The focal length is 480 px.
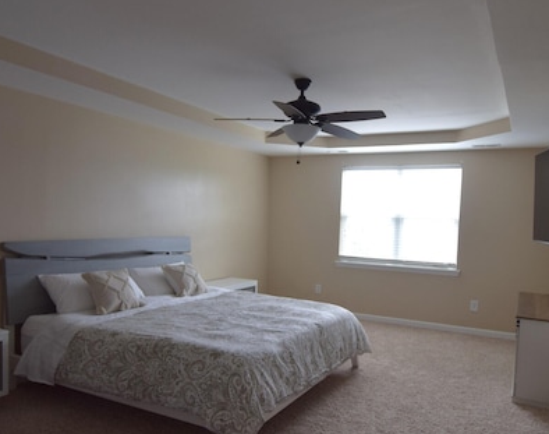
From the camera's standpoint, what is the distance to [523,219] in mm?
5926

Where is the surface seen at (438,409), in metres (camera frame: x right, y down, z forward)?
(1.20, 1.43, 3.63)

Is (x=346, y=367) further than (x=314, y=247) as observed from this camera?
No

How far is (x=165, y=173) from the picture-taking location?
521 cm

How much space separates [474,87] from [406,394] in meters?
2.48

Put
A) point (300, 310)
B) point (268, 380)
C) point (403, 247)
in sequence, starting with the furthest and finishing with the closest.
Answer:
point (403, 247) → point (300, 310) → point (268, 380)

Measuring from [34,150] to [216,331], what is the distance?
83.9 inches

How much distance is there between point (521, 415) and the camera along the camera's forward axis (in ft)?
12.0

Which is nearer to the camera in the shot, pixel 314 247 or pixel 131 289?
pixel 131 289

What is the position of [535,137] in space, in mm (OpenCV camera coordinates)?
(2572, -775, 5180)

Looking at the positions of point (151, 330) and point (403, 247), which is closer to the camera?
point (151, 330)

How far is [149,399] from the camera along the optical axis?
2852 millimetres

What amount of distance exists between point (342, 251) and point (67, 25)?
4949 millimetres

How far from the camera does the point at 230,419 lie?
260cm

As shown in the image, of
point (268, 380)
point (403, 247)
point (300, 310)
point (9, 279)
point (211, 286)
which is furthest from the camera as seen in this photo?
point (403, 247)

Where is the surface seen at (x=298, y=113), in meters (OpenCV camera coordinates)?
(0.16, -0.74, 3.59)

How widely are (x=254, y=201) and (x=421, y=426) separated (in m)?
4.16

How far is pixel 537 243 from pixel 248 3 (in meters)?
4.82

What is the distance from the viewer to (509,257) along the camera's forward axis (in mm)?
5967

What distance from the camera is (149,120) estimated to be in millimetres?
4682

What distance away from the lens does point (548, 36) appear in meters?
2.40

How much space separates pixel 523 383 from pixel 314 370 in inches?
66.2

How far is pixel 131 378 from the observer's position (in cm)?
293
